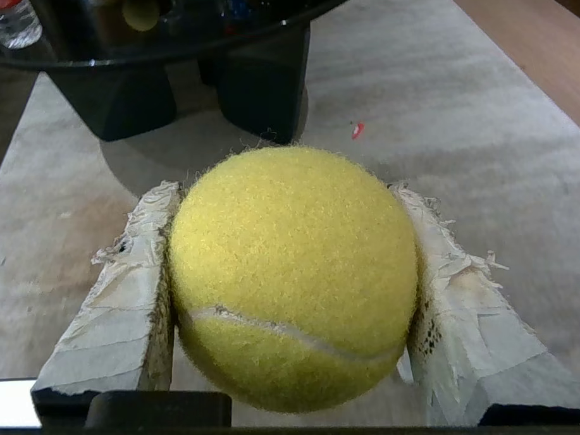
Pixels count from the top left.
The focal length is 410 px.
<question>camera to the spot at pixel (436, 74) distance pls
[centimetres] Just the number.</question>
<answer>123.7</answer>
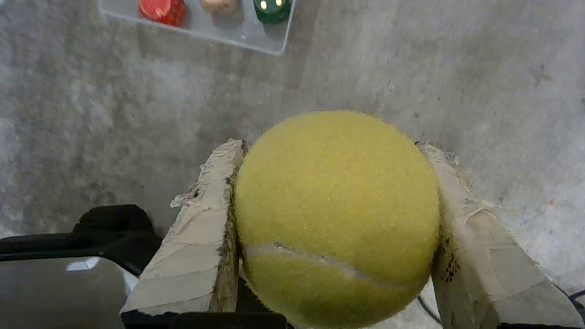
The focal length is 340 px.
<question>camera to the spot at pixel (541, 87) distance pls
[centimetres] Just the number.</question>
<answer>50.4</answer>
